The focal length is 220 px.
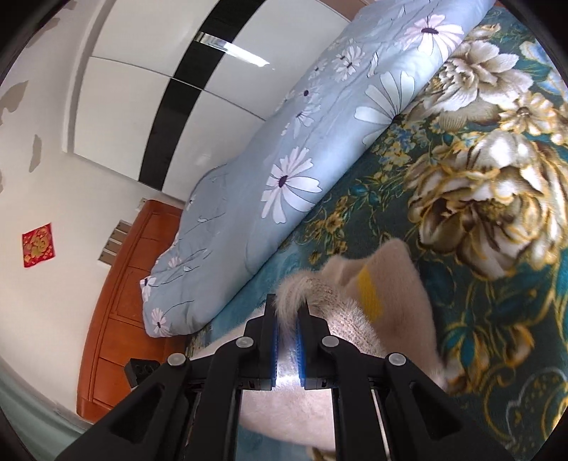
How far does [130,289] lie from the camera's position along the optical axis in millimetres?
1105

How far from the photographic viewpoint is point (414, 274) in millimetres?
155

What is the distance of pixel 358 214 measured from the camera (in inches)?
12.24

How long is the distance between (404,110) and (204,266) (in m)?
0.885

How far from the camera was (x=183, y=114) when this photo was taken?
4.258ft

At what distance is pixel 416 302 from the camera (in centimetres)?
14.1

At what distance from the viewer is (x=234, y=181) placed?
1.166 m

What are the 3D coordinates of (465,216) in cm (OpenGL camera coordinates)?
(18.1, 2.8, -15.8)

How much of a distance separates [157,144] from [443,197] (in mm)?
1919

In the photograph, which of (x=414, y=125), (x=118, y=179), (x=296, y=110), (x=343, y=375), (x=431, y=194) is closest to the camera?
(x=343, y=375)

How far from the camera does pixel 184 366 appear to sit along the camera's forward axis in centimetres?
6.4

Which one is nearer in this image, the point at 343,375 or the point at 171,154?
the point at 343,375

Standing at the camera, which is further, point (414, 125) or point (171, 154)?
point (171, 154)

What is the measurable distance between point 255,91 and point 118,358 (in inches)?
73.38

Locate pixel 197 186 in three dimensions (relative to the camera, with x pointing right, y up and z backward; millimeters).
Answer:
(-600, 411, -1423)

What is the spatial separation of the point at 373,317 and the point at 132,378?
0.362 metres

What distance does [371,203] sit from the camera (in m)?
0.292
